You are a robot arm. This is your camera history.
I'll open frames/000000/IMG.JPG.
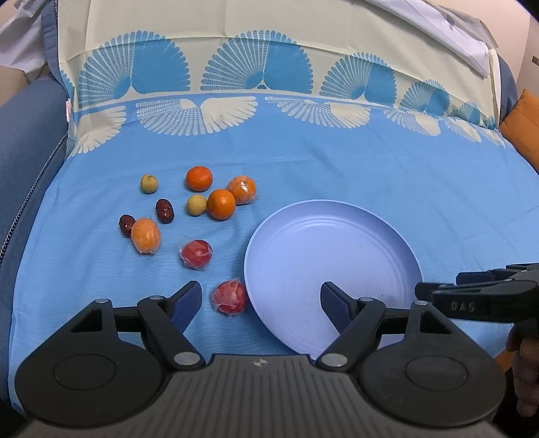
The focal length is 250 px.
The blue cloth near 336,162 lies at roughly 41.1 centimetres from the camera.
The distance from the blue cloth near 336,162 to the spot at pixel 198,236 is 26.7 centimetres.
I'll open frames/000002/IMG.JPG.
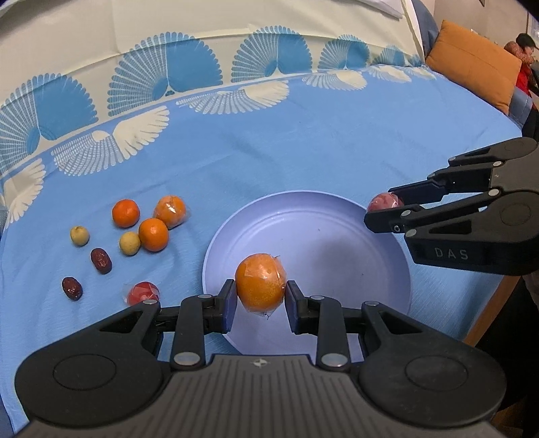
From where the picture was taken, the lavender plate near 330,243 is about 26.6 centimetres away.
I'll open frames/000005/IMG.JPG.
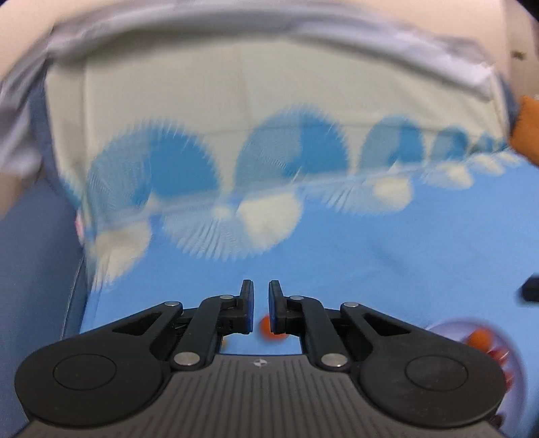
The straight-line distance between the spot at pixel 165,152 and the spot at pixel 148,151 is 3.3 centimetres.
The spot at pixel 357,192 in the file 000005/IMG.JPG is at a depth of 52.6 centimetres.
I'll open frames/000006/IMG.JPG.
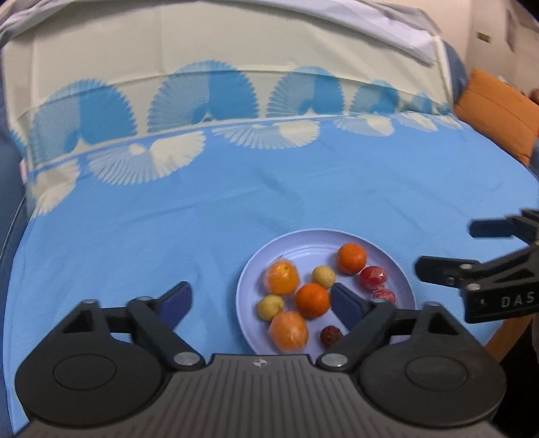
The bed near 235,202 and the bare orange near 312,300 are 21.1 centimetres apart.
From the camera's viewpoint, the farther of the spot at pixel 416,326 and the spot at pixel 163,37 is the spot at pixel 163,37.
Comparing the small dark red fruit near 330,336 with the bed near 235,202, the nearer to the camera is the small dark red fruit.
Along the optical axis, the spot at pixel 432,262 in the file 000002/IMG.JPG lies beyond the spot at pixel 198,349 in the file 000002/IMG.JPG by 5.2 centimetres.
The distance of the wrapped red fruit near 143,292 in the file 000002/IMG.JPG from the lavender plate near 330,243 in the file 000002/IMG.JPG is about 19.8 centimetres.
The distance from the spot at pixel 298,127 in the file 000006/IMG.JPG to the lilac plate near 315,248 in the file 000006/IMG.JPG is 41.0 centimetres.
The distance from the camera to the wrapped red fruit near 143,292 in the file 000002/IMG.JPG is 21.0 centimetres.
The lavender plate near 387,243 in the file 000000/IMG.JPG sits 28.9 centimetres from the camera.
